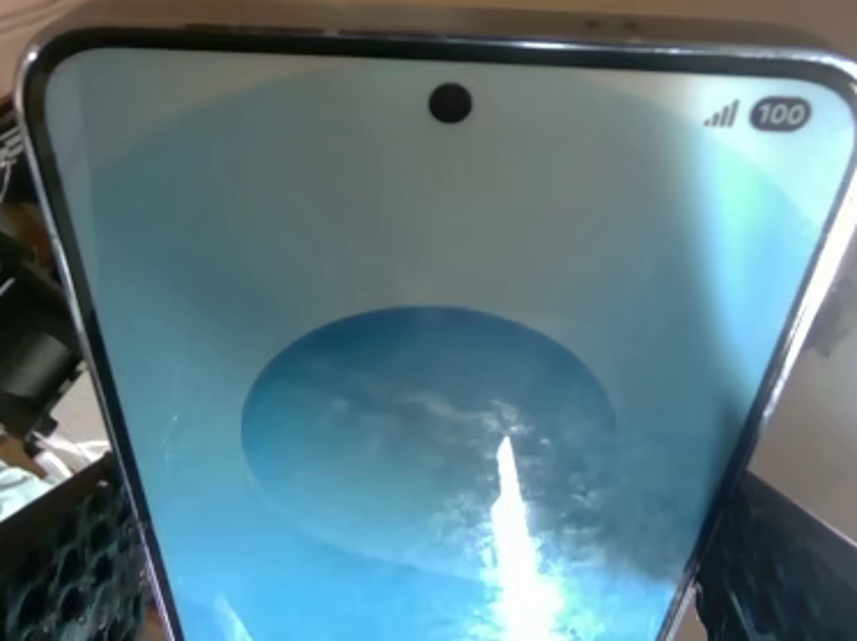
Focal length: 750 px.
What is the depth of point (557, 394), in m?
0.081
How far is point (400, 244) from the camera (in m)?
0.071
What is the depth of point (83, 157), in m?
0.067
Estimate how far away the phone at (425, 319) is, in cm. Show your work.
Real span ≈ 7.4 cm
Opposite edges: (76, 319), (809, 319)
Span in the image = 809 - 76 = 733 px
Distance from the camera = focal length × real span / span in the image = 750 × 7.4 / 733 = 7.6 cm
